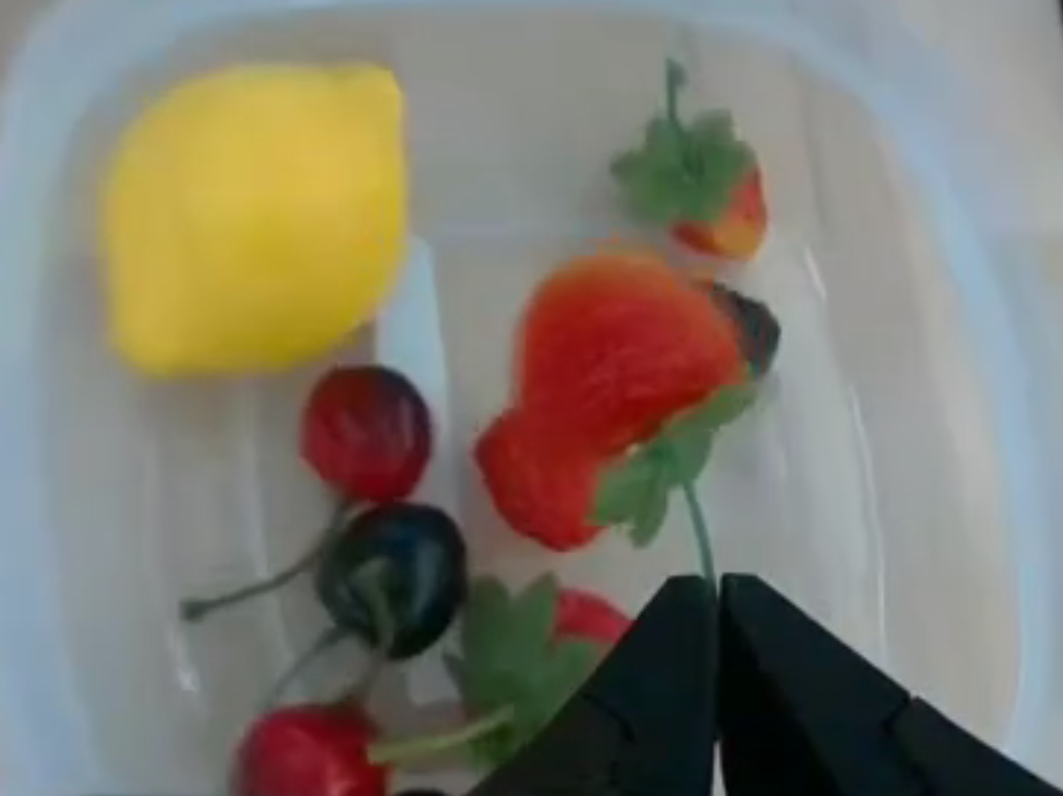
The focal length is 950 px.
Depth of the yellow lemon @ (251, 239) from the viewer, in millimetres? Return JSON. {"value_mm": 134}
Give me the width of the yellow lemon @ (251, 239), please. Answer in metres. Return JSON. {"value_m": 0.042}
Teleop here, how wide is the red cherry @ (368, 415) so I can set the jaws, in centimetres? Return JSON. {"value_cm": 2.0}
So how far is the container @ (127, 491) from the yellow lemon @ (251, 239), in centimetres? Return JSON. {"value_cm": 5.8}
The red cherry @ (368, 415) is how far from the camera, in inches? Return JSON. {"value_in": 6.0}
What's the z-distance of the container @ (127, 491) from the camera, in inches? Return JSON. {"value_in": 6.5}
